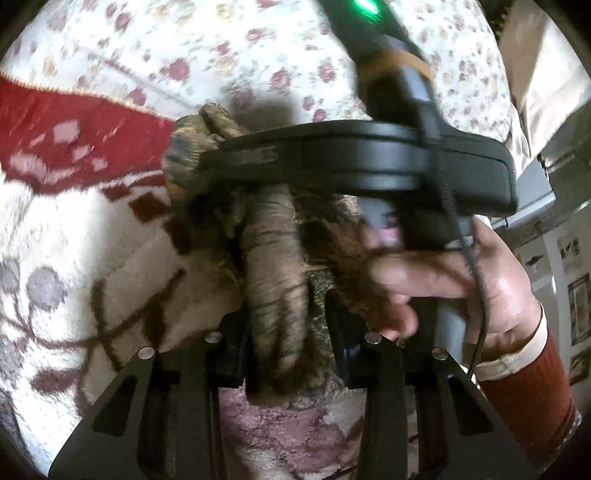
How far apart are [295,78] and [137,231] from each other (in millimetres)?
224

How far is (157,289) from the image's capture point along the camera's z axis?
4.32 inches

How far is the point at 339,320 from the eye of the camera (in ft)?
0.279

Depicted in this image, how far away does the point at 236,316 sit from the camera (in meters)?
0.094

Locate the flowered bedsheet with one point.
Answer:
[207,41]

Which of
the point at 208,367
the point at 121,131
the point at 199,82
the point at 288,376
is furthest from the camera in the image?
the point at 199,82

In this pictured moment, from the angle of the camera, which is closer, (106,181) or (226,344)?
(226,344)

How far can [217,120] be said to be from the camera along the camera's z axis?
16.2 centimetres

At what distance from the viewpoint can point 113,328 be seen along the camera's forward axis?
0.277 ft

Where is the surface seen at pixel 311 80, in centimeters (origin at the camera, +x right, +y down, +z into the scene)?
(2.3, -19.0, 21.7)

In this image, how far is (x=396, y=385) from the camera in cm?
4.9

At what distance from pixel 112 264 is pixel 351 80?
313mm

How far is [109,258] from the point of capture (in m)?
0.099

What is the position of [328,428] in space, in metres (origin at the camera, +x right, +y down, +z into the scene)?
(0.026, 0.134, 0.122)

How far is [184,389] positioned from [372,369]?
5.8 centimetres

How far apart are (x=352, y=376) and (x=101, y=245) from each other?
0.141 meters

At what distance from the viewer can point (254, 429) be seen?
9.7 centimetres

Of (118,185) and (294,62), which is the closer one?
(118,185)
